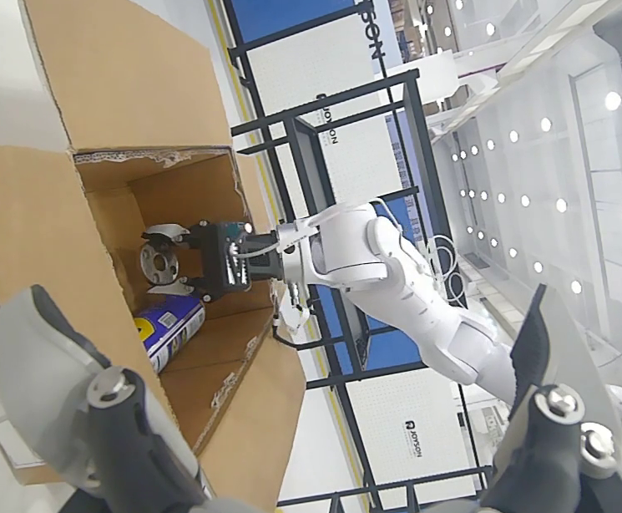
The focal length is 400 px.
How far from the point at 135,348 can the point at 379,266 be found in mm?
280

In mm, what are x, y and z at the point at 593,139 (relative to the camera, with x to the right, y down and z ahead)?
(3401, -1428, 4540)

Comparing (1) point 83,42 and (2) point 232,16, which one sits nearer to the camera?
(1) point 83,42

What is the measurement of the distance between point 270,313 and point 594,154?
5473 millimetres

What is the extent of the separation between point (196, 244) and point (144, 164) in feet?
0.411

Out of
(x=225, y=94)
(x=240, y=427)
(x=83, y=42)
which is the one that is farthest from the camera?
(x=225, y=94)

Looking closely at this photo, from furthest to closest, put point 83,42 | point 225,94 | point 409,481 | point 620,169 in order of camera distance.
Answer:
point 620,169, point 225,94, point 409,481, point 83,42

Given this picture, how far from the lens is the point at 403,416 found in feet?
11.231

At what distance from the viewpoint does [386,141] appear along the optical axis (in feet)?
10.363

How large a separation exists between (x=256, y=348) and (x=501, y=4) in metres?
6.092

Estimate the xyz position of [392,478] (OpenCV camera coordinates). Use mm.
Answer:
(754, 2058, 3560)

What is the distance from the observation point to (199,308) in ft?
1.768

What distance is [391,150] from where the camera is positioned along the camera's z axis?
3.168 meters

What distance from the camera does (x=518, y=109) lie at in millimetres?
5644

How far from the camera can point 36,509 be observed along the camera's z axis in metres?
0.326

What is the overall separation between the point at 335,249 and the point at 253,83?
312.9cm

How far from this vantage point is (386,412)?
3441 mm

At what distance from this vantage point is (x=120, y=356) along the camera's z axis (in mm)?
245

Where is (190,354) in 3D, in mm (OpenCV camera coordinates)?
(-145, 119, 491)

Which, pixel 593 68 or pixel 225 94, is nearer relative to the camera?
pixel 225 94

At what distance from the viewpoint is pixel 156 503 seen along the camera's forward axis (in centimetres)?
7.0

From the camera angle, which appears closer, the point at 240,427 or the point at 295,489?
the point at 240,427

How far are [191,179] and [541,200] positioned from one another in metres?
6.218
